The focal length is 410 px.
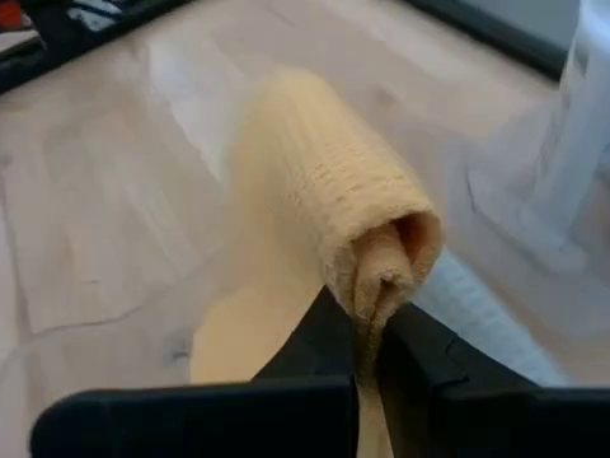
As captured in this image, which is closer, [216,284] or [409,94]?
[216,284]

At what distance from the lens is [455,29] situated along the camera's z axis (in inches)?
17.33

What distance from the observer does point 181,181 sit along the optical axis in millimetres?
401

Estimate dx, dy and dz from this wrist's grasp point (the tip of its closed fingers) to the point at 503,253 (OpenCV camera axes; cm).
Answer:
(12.3, -0.2, 17.1)

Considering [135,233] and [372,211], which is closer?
[372,211]

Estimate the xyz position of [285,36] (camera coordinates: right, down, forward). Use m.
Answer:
(-0.024, -0.240, 0.515)

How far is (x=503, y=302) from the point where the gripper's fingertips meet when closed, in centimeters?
19.4

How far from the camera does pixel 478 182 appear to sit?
32.2 centimetres

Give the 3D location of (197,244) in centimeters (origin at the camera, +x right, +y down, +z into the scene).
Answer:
(-9.0, 1.3, 35.0)

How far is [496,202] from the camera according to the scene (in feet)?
1.004

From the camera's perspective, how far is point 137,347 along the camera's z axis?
0.305 meters

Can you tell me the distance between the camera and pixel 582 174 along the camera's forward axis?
0.692 feet

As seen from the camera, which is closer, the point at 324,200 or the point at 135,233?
the point at 324,200

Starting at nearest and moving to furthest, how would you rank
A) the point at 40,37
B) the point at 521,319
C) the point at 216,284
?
the point at 521,319 < the point at 216,284 < the point at 40,37

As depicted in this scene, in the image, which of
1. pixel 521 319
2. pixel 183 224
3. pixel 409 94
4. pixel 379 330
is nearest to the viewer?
pixel 379 330

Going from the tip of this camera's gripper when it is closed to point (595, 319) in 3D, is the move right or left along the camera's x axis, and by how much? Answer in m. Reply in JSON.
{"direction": "right", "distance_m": 0.163}

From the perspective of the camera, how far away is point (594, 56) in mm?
172

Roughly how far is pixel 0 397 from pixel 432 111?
16.49 inches

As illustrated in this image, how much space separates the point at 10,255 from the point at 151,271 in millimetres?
155

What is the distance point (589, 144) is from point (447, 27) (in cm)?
31.1

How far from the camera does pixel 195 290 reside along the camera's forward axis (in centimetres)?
32.4

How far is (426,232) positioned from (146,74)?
1.743 feet

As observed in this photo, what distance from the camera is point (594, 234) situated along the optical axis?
0.896 feet

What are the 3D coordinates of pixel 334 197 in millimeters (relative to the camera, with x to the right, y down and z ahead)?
(7, -7, 94)

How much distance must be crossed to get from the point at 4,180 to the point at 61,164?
6.7cm

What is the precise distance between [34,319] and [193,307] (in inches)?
5.44

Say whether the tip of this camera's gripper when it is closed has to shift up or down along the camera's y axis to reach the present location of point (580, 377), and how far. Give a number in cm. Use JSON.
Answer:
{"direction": "down", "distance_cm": 6.7}
